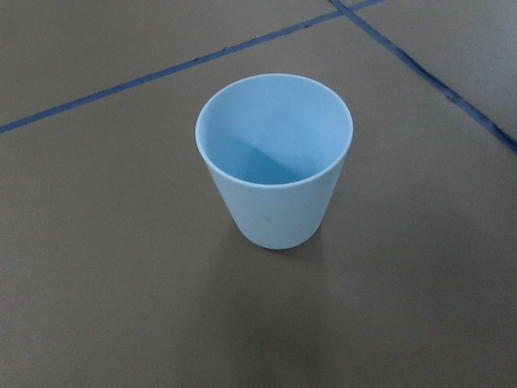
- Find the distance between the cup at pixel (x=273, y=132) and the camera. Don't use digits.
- Twenty-three centimetres.
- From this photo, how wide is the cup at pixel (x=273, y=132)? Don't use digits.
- Eight centimetres.
